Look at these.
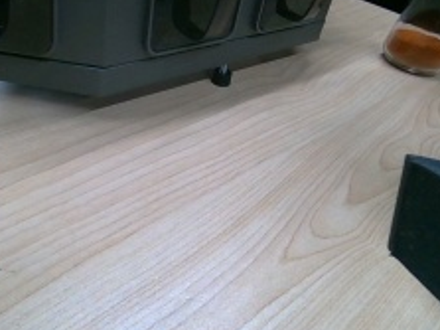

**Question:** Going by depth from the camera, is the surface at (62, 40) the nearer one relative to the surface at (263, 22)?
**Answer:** yes

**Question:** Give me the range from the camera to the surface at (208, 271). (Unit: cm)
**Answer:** 19.6

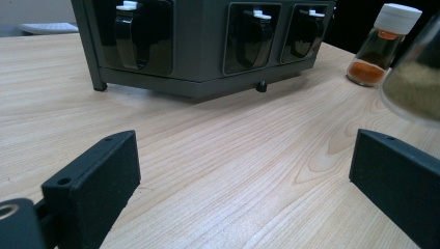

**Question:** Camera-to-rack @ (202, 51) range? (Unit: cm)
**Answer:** 22.9

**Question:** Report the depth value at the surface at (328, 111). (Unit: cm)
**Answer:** 31.9

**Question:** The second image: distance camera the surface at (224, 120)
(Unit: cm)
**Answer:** 26.6

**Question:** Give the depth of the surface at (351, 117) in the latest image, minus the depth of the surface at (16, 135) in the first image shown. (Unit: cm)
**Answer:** 8.0

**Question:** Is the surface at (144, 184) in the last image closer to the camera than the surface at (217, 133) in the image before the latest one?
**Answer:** yes

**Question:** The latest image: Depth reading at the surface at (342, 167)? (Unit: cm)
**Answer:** 22.8

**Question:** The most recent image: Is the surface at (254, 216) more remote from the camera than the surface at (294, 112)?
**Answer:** no

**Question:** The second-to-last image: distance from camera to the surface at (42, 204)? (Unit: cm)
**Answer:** 19.9

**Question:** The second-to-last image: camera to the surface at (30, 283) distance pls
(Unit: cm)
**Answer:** 16.5

